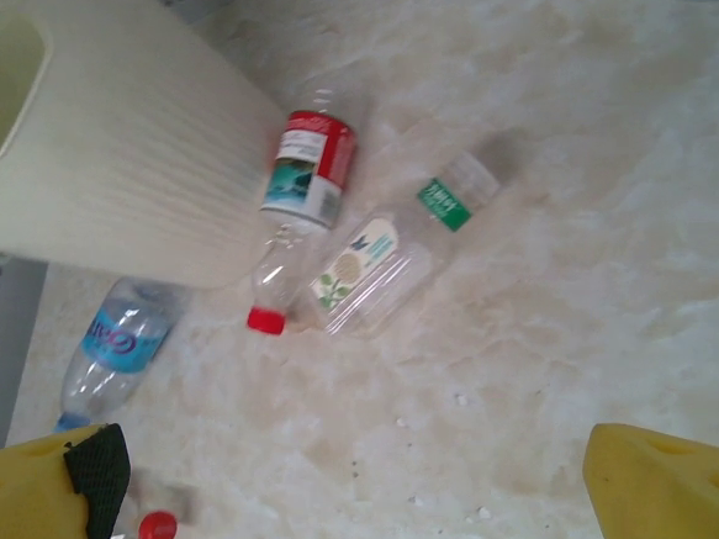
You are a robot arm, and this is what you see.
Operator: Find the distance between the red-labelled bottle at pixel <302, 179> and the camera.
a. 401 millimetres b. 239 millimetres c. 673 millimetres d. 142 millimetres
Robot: a.
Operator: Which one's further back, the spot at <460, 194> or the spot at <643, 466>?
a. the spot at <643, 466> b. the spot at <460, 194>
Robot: b.
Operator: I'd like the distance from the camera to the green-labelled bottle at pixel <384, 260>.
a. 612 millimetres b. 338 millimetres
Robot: b.
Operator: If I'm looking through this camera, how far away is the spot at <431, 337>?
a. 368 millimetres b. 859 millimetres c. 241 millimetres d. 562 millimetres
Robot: a.
